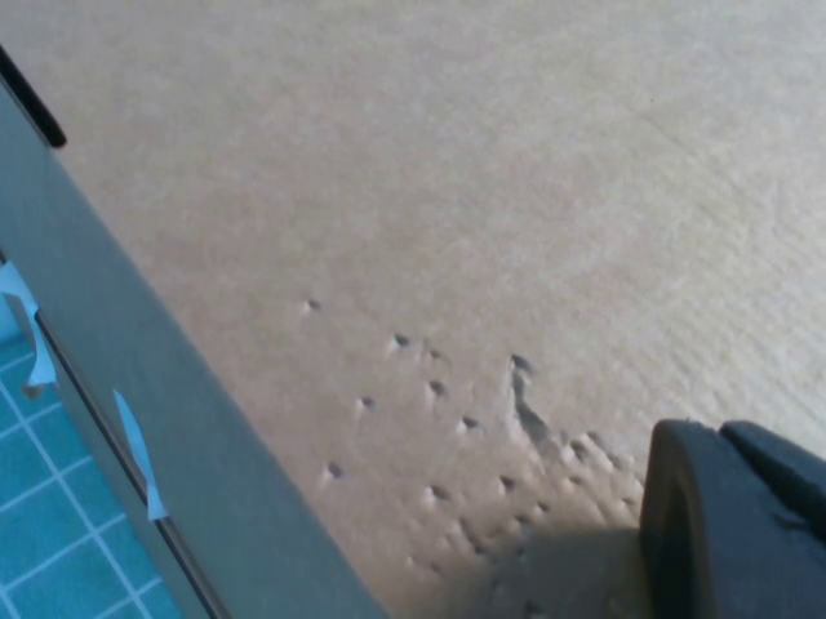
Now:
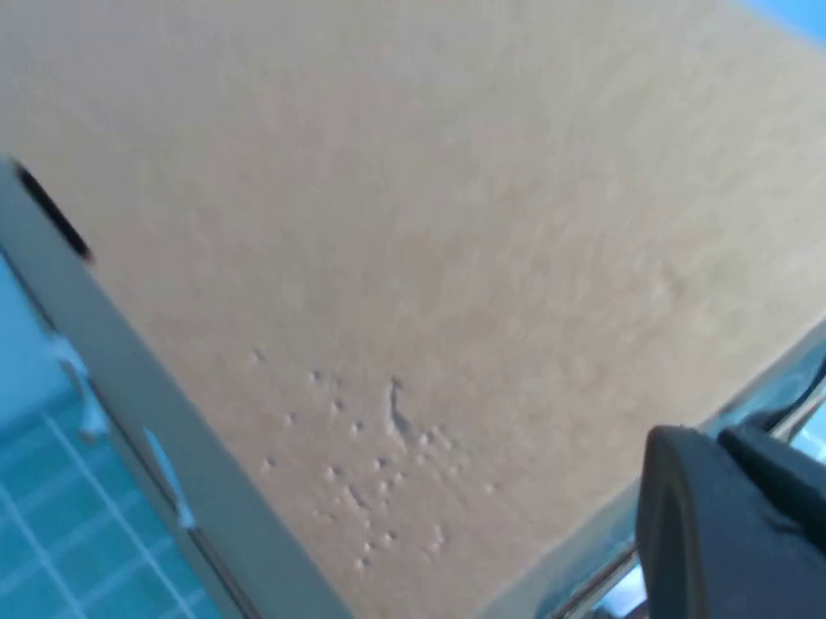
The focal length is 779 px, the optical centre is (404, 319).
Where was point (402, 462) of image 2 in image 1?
[539, 486]
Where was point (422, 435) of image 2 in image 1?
[566, 445]
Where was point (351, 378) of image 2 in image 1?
[454, 348]
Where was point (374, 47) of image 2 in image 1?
out of view
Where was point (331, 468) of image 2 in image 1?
[430, 489]
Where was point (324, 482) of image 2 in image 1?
[418, 511]
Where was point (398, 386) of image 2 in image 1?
[522, 367]
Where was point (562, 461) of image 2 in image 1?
hidden
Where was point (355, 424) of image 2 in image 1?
[462, 421]
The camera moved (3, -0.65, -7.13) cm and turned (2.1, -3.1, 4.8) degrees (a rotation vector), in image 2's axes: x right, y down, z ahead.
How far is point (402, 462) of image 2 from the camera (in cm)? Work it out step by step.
In image 1: (539, 486)
Lens distortion: small
Without the rotation = (539, 486) rotated by (-2.1, 3.1, -4.8) degrees = (599, 504)
Parallax in x = 599 - 402 = 197 px
Pixels from centre = 599 - 404 = 195 px
Depth = (focal length · move right - pixels from centre · move ahead) / parallax = (779 · 3 - 195 · (-7.13)) / 197 = (2337 - (-1390.35)) / 197 = 3727.35 / 197 = 18.9 cm
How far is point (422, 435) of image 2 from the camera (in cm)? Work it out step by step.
In image 1: (566, 445)
Lens distortion: small
Without the rotation = (566, 445) rotated by (-2.1, 3.1, -4.8) degrees = (623, 460)
Parallax in x = 623 - 422 = 201 px
Pixels from centre = 623 - 404 = 219 px
Depth = (focal length · move right - pixels from centre · move ahead) / parallax = (779 · 3 - 219 · (-7.13)) / 201 = (2337 - (-1561.47)) / 201 = 3898.47 / 201 = 19.4 cm
